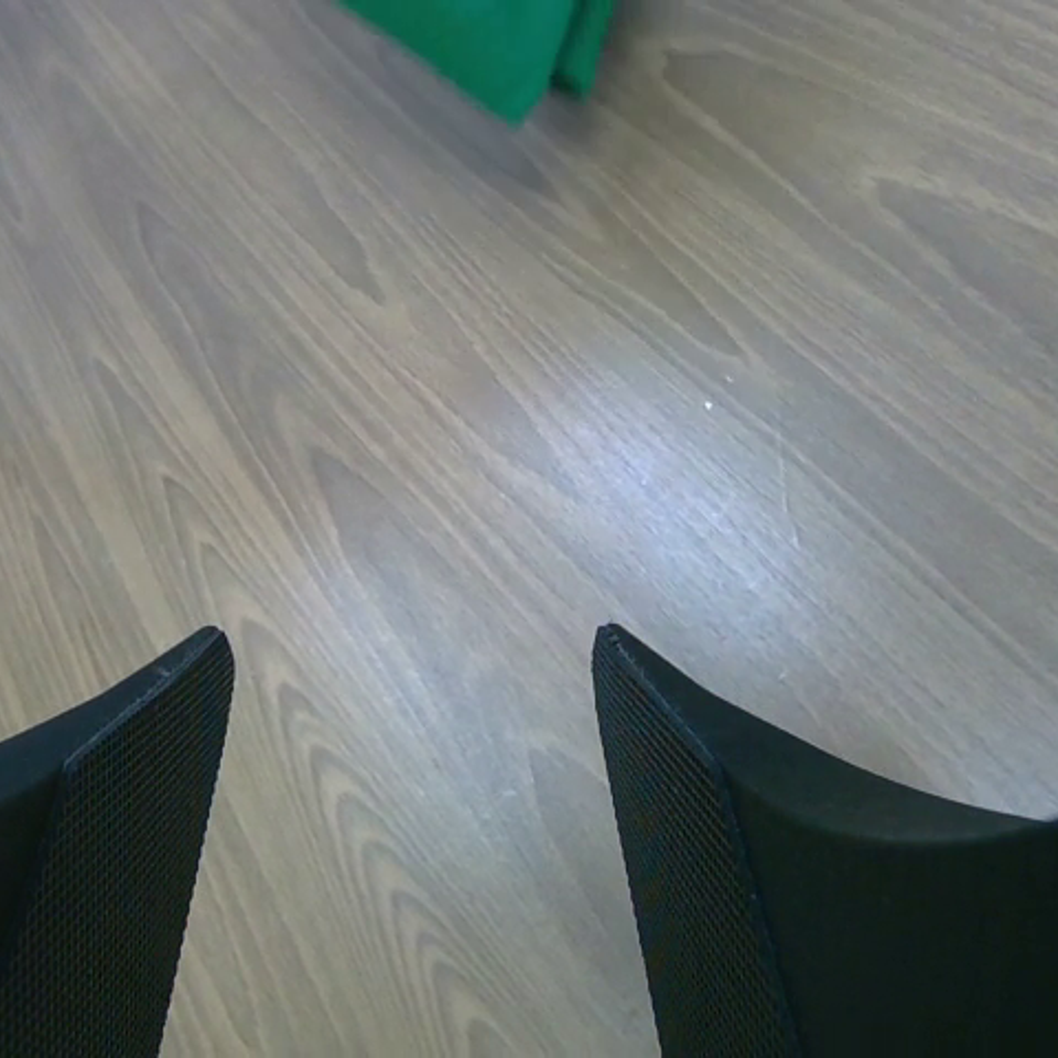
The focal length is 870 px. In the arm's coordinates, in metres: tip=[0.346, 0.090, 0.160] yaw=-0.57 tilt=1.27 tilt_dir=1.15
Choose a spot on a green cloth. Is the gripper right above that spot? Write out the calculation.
Green cloth: at (503, 49)
Where the gripper would land: (627, 744)
Error right in the image: about -0.006 m
Error up in the image: about 0.230 m
Image right, in the arm's axes = (cos(yaw), sin(yaw)) = (cos(-0.57), sin(-0.57)) = (0.842, -0.540)
Image up, in the arm's axes = (-sin(yaw), cos(yaw)) = (0.540, 0.842)
Move = error right * image right + error up * image up = -0.006 * (0.842, -0.540) + 0.230 * (0.540, 0.842) = (0.119, 0.197) m
New position = tip + move = (0.346, 0.090) + (0.119, 0.197) = (0.465, 0.287) m
Distance to move = sqrt(0.119^2 + 0.197^2) = 0.230 m
Lined up (within 0.02 m)? 0.230 >= 0.02, so no
